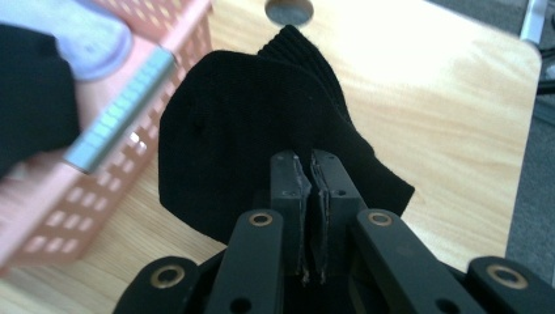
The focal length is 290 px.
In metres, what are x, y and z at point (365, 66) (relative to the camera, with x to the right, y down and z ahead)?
(0.084, -0.086, 0.269)

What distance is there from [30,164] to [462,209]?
340mm

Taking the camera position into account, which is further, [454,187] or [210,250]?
[454,187]

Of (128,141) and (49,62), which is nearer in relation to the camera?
(128,141)

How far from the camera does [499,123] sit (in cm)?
25.7

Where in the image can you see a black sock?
[250, 138]

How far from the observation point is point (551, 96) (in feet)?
3.463

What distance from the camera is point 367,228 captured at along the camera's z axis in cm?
6.6

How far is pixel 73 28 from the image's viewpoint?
0.842 feet

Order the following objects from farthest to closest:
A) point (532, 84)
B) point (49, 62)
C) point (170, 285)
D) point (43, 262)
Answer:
1. point (532, 84)
2. point (49, 62)
3. point (43, 262)
4. point (170, 285)

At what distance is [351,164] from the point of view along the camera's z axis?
0.130 meters

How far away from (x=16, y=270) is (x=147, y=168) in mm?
107

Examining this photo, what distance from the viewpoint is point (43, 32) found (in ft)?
0.833

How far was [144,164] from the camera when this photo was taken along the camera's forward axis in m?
0.218

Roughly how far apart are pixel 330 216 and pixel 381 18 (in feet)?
0.920

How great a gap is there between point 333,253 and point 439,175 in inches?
7.78

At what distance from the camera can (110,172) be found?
182 mm

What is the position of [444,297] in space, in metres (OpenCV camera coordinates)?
(0.028, 0.023, 0.047)
